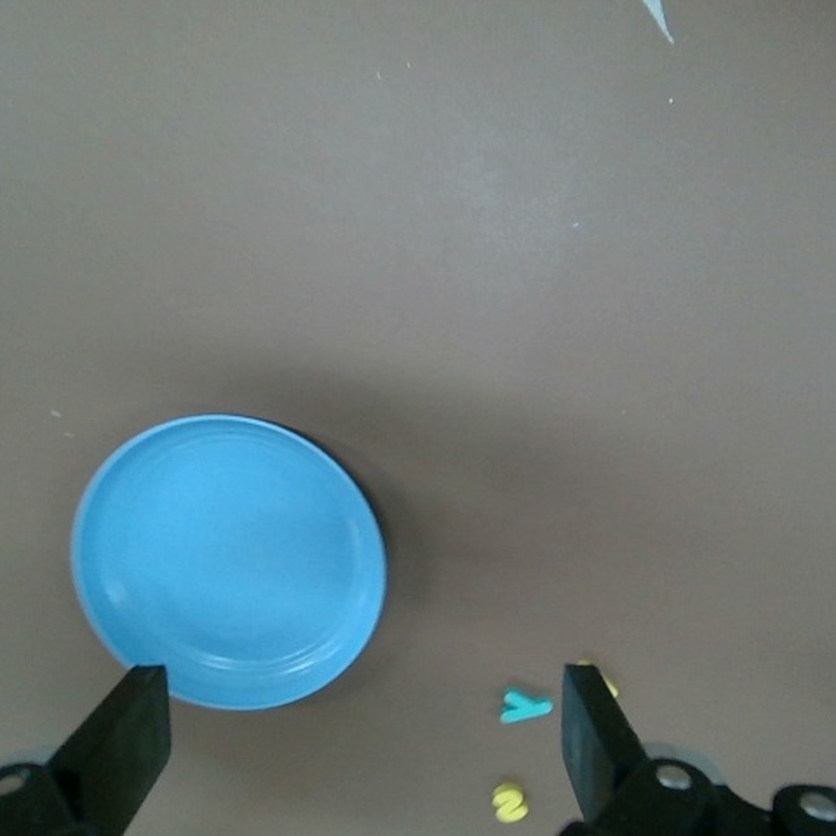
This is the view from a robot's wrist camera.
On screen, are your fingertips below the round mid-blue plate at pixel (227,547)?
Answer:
yes
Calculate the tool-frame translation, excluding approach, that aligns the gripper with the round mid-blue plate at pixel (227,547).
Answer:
left: 4.3 inches; down: 1.6 inches
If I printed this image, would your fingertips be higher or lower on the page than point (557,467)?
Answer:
lower
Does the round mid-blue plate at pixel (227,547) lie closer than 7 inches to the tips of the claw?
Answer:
no
